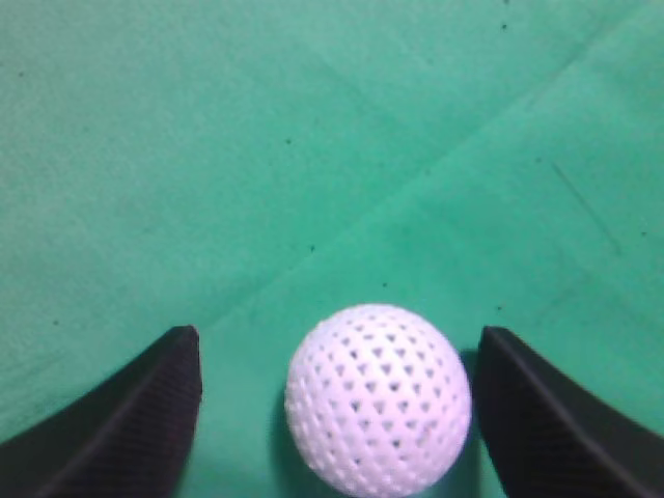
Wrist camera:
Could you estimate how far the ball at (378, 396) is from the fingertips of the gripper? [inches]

1.0 inches

